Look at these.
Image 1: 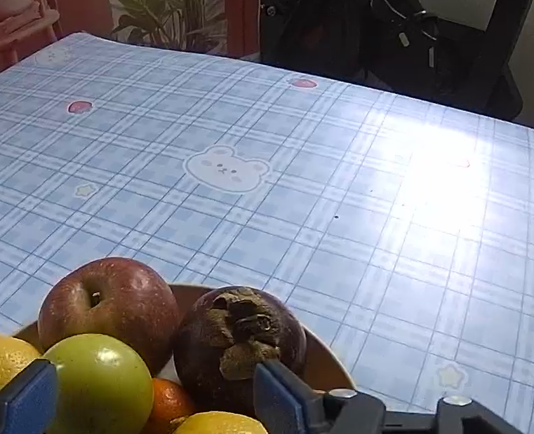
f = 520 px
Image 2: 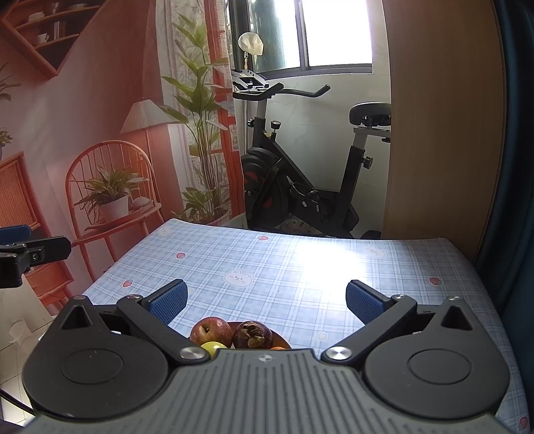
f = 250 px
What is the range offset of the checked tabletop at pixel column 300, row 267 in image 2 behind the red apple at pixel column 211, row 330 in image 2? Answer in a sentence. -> The range offset of the checked tabletop at pixel column 300, row 267 in image 2 beyond the red apple at pixel column 211, row 330 in image 2 is 8.2 in.
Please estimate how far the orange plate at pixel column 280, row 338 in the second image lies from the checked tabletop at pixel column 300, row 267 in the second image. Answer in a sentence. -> From the orange plate at pixel column 280, row 338 in the second image to the checked tabletop at pixel column 300, row 267 in the second image it is 8.5 in.
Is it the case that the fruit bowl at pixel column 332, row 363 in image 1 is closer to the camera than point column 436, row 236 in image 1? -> yes
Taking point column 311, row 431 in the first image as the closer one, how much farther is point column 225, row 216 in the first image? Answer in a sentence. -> The difference in camera distance, point column 225, row 216 in the first image minus point column 311, row 431 in the first image, is 10.6 in.
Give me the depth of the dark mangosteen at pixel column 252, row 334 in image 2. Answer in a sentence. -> The range from the camera to the dark mangosteen at pixel column 252, row 334 in image 2 is 12.8 in.
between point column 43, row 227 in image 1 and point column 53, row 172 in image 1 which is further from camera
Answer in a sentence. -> Measured from the camera, the farther of point column 43, row 227 in image 1 and point column 53, row 172 in image 1 is point column 53, row 172 in image 1.
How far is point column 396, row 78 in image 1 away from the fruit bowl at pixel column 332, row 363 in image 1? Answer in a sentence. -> The straight-line distance between point column 396, row 78 in image 1 and the fruit bowl at pixel column 332, row 363 in image 1 is 40.6 in.
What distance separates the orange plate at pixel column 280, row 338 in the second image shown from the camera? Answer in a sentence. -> The orange plate at pixel column 280, row 338 in the second image shown lies at roughly 13.7 in from the camera.
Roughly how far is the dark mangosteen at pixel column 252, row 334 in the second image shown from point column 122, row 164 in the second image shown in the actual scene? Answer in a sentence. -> A string stretched from the dark mangosteen at pixel column 252, row 334 in the second image shown to point column 122, row 164 in the second image shown would measure 35.1 in.
